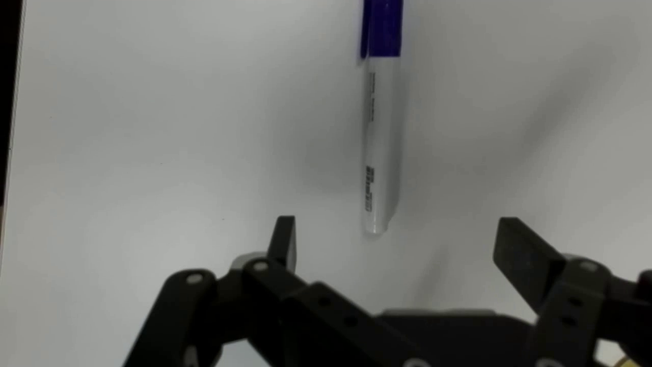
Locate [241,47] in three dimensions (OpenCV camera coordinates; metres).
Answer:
(-0.045, -0.072, 0.195)

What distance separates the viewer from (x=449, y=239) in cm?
22.5

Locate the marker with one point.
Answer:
(381, 133)

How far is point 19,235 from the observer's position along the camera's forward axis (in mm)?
235

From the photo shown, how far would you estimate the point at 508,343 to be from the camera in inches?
3.39

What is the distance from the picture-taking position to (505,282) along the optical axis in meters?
0.23

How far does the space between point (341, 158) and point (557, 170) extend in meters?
0.12

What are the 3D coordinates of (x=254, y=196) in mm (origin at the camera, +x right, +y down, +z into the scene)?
(-44, 7, 221)

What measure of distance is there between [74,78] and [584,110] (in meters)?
0.27

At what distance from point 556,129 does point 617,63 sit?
0.136ft

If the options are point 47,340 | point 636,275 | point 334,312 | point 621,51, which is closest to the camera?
point 334,312

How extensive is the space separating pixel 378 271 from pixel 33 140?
0.22 metres

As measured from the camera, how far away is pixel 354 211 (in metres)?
0.22

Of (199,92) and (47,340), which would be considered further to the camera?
(47,340)

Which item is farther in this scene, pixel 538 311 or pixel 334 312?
pixel 538 311

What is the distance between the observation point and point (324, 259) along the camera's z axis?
233 millimetres

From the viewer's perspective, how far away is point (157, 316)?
0.302ft

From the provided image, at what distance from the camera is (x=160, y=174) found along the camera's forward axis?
219mm
